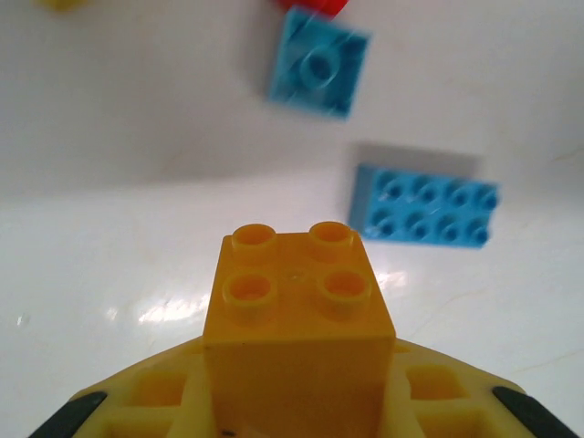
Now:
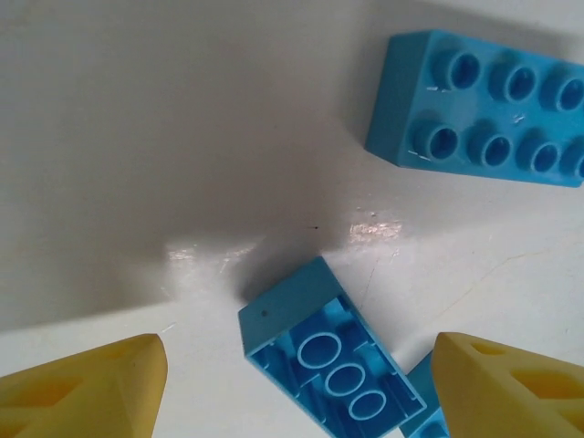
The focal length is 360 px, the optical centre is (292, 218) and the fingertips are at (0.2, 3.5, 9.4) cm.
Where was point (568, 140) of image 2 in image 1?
[471, 220]
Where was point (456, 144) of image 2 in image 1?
[397, 226]
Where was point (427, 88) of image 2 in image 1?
[378, 197]
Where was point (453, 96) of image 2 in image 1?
[393, 201]
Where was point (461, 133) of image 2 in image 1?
[400, 220]
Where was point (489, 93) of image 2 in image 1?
[415, 198]
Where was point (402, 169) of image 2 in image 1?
[369, 240]
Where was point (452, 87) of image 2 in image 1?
[391, 197]
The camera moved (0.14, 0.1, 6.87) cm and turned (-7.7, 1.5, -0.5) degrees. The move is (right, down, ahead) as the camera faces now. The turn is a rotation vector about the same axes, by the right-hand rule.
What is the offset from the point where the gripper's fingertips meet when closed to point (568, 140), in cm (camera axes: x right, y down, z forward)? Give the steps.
Same point in image 1: (471, 220)
Lens distortion: small
Without the rotation = (471, 220) rotated by (7.7, -1.5, 0.5) degrees = (461, 173)
Parallax in x = 461 − 568 = -107 px
Pixels from centre = 461 − 292 = 169 px
Depth = (focal length × move right − pixels from centre × move ahead) ÷ parallax = (360 × 0.14 − 169 × 6.87) ÷ (-107) = (50.4 − 1161.03) ÷ (-107) = -1110.63 ÷ (-107) = 10.4 cm
Right of the camera = (x − centre x) × depth ÷ focal length = (568 − 292) × 10.4 ÷ 360 = 8.0 cm
Down from the camera = (y − centre y) × depth ÷ focal length = (140 − 218) × 10.4 ÷ 360 = -2.3 cm
Offset = (right, down, depth) − fingertips = (8.0, -2.3, 10.4) − (0.2, 3.5, 9.4) = (7.8, -5.8, 1.0) cm
Between the fingers? no
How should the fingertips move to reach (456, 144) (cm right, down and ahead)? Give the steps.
Same point in image 1: (397, 226)
Lens distortion: small
Without the rotation = (397, 226) rotated by (7.7, -1.5, 0.5) degrees = (388, 178)
Parallax in x = 388 − 456 = -68 px
Pixels from centre = 388 − 292 = 96 px
Depth = (focal length × move right − pixels from centre × move ahead) ÷ parallax = (360 × 0.14 − 96 × 6.87) ÷ (-68) = (50.4 − 659.52) ÷ (-68) = -609.12 ÷ (-68) = 9.0 cm
Right of the camera = (x − centre x) × depth ÷ focal length = (456 − 292) × 9.0 ÷ 360 = 4.1 cm
Down from the camera = (y − centre y) × depth ÷ focal length = (144 − 218) × 9.0 ÷ 360 = -1.9 cm
Offset = (right, down, depth) − fingertips = (4.1, -1.9, 9.0) − (0.2, 3.5, 9.4) = (3.9, -5.4, -0.4) cm
Between the fingers? no
